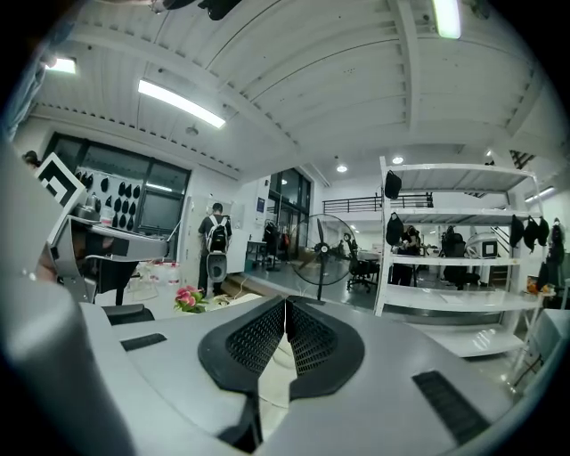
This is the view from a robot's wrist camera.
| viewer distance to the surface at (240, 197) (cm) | 353 |
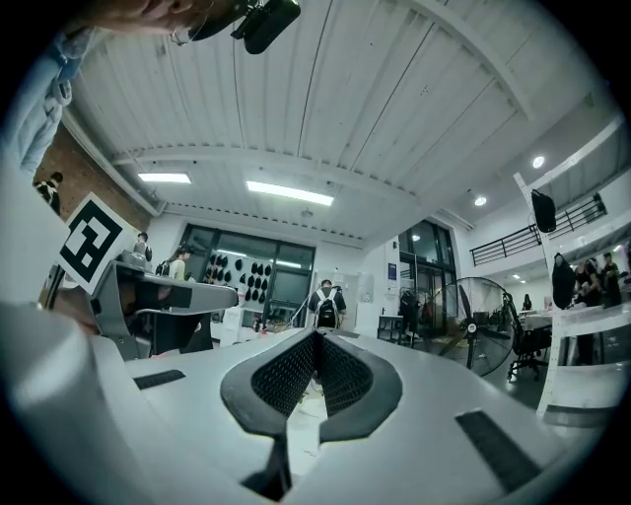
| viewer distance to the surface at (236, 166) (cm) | 189 |
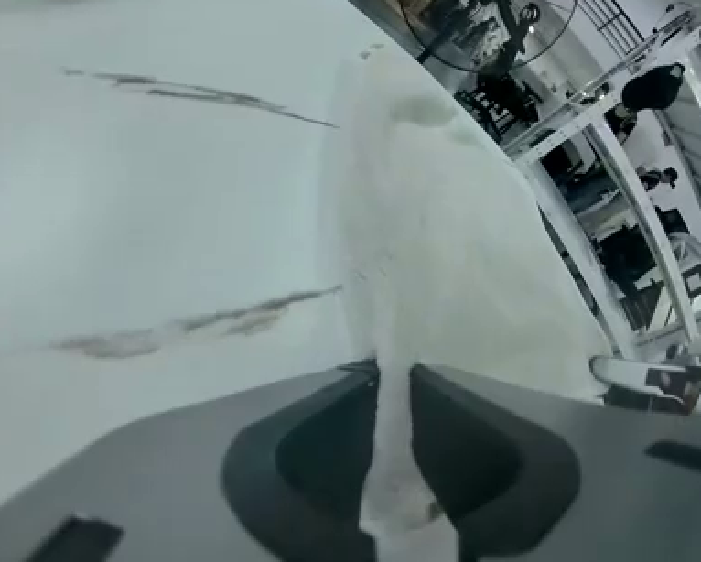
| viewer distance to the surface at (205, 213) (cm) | 11 |
